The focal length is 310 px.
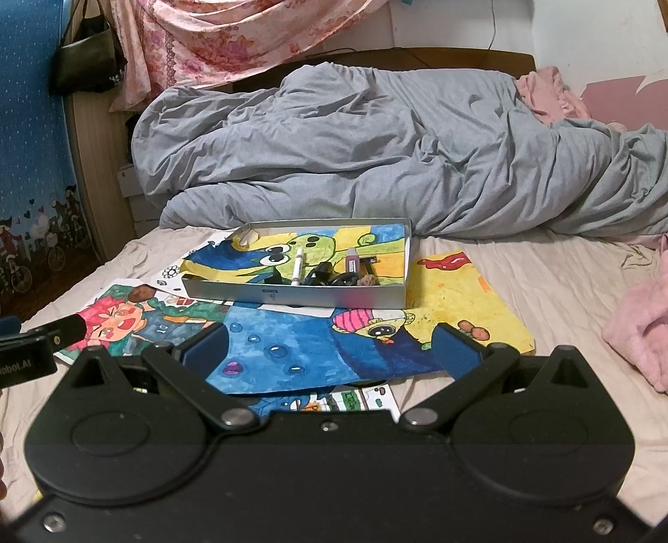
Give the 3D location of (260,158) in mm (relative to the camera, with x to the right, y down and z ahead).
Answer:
(-166, -225, 699)

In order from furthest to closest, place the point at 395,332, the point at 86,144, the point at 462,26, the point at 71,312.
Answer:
the point at 462,26, the point at 86,144, the point at 71,312, the point at 395,332

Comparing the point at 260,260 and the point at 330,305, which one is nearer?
the point at 330,305

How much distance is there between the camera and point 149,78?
3.389 ft

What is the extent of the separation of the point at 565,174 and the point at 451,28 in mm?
1090

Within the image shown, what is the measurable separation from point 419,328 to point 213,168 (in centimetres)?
68.1

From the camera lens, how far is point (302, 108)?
0.75m

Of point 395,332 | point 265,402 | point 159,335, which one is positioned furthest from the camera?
point 159,335

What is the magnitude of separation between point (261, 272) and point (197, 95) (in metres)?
0.78

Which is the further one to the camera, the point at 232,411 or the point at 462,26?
the point at 462,26

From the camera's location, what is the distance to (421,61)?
1126mm

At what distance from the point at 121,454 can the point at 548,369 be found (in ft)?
0.32

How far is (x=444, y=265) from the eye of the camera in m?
0.46

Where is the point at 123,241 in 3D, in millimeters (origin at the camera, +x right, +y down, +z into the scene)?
(-962, -62, 1214)

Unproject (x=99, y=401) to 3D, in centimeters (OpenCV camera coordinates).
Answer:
(-4.9, 3.1, 4.7)

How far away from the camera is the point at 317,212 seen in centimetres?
63.6

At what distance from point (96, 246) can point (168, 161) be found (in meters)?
0.62

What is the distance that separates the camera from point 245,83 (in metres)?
1.18

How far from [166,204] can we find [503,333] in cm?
89.4

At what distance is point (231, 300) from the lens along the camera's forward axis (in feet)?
1.49

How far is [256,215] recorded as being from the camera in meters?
0.70

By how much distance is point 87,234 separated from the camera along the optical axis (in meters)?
1.01

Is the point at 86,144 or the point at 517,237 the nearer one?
the point at 517,237
